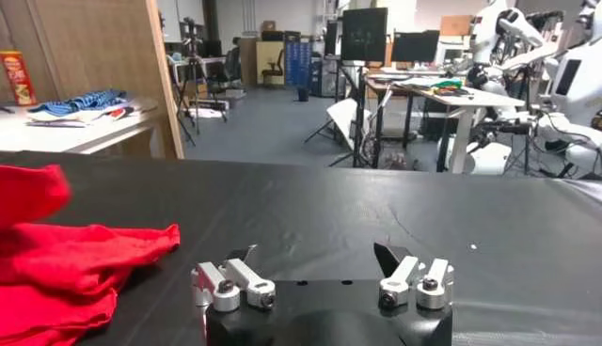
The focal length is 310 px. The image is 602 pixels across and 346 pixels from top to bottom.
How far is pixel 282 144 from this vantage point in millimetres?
3430

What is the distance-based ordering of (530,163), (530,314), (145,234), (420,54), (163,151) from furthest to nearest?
(420,54) > (530,163) > (163,151) > (145,234) > (530,314)

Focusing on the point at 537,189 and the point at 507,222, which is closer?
the point at 507,222

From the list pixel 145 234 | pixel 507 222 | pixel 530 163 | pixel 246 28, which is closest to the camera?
pixel 145 234

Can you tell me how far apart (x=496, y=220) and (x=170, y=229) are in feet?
1.50

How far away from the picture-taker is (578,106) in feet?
4.68

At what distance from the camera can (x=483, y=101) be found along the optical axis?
1.42 meters

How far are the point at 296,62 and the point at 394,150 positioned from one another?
461.6 cm

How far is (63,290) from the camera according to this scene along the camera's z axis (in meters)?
0.29

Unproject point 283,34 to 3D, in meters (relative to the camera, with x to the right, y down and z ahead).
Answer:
(-0.422, -3.150, 6.756)

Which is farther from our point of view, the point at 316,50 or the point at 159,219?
the point at 316,50

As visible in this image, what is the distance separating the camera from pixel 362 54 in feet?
6.71

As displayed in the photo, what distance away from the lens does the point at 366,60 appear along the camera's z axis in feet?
6.68

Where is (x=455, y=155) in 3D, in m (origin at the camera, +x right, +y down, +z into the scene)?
(0.795, -0.118, 1.603)

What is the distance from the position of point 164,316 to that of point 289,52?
725.7 centimetres

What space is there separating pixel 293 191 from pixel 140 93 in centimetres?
127.3

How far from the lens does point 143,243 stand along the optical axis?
1.186ft

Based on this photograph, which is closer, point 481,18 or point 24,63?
point 24,63

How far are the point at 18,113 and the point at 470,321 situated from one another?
59.77 inches

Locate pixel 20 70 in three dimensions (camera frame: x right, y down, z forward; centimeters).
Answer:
(-112.2, -42.5, 121.9)

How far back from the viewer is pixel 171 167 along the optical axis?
0.64 meters

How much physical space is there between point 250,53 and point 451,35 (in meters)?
4.23

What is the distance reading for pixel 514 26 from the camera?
6.983 ft
